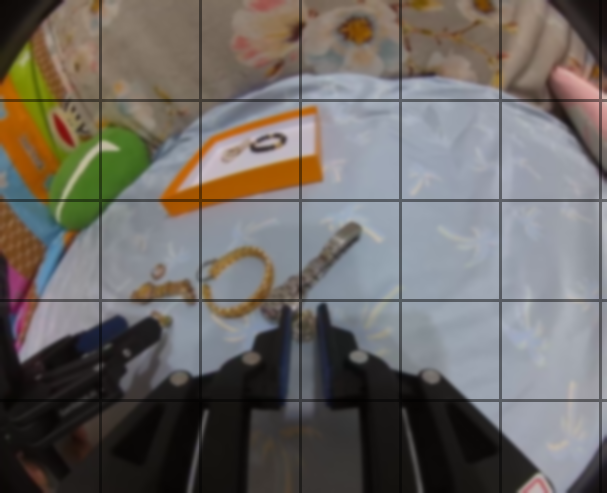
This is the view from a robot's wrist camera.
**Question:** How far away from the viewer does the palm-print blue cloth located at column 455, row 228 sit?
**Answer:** 15.3 centimetres

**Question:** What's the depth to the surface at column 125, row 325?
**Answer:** 16.2 centimetres

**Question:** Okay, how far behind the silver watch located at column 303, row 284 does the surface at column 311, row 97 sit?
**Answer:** 21.1 centimetres

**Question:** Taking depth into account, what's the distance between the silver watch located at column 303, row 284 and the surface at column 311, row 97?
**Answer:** 37.4 centimetres

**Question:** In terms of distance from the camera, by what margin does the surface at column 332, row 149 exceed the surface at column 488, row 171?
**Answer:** 10.5 centimetres

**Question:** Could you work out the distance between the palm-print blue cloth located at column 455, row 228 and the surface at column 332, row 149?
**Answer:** 19.0 centimetres

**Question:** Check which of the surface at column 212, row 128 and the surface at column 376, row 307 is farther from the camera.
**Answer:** The surface at column 212, row 128

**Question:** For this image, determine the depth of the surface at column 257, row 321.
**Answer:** 14.6 centimetres

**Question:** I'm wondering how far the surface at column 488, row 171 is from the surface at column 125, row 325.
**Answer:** 38.5 centimetres

